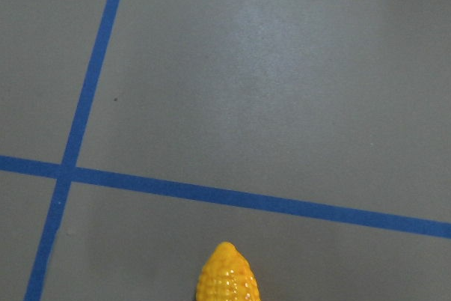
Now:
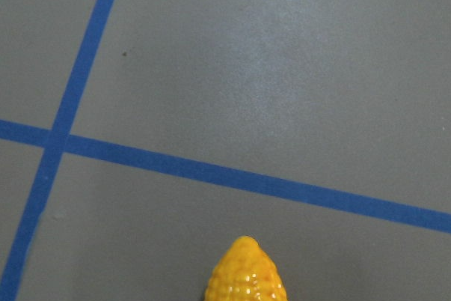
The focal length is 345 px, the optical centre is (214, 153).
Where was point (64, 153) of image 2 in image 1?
[72, 182]
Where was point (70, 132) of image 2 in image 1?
[76, 165]
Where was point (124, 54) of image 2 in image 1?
[115, 99]
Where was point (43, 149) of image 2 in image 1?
[55, 180]
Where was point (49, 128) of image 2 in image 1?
[59, 163]
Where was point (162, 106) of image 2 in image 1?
[148, 140]
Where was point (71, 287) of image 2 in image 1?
[84, 287]
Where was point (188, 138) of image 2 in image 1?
[170, 164]
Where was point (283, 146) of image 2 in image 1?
[245, 166]
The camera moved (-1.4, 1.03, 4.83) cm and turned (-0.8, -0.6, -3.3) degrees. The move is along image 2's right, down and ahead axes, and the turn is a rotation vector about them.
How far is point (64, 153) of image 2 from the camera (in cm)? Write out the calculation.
Match in image 1: (72, 182)
Lens distortion: small
With the camera's turn undone = (72, 182) rotated by (0.8, 0.6, 3.3) degrees = (75, 169)
Disparity in y = 169 − 153 = 16 px
Pixels from centre = 169 − 153 = 16 px
Depth = (focal length × move down − pixels from centre × move ahead) ÷ disparity = (345 × 1.03 − 16 × 4.83) ÷ 16 = (355.35 − 77.28) ÷ 16 = 278.07 ÷ 16 = 17.4 cm
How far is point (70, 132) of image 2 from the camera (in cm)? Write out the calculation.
Match in image 1: (76, 165)
Lens distortion: small
With the camera's turn undone = (76, 165) rotated by (0.8, 0.6, 3.3) degrees = (80, 152)
Disparity in y = 152 − 132 = 20 px
Pixels from centre = 152 − 153 = -1 px
Depth = (focal length × move down − pixels from centre × move ahead) ÷ disparity = (345 × 1.03 − (-1) × 4.83) ÷ 20 = (355.35 − (-4.83)) ÷ 20 = 360.18 ÷ 20 = 18.0 cm
